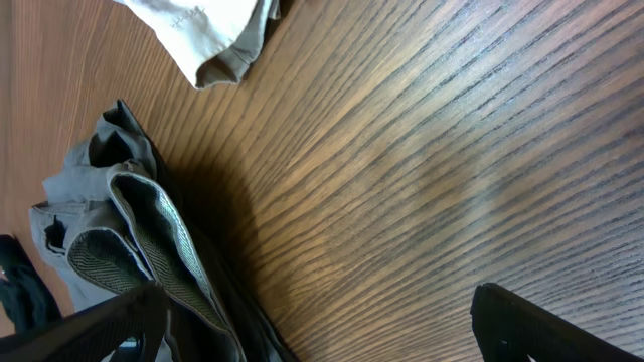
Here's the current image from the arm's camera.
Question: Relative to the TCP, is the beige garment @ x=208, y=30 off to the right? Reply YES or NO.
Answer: NO

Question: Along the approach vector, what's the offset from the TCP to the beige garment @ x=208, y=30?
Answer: approximately 0.113m

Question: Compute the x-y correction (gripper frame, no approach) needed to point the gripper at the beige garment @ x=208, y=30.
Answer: 0.058m left / 0.072m up

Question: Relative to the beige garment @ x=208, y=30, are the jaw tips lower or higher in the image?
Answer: lower

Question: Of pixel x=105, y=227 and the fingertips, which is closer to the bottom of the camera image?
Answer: the fingertips

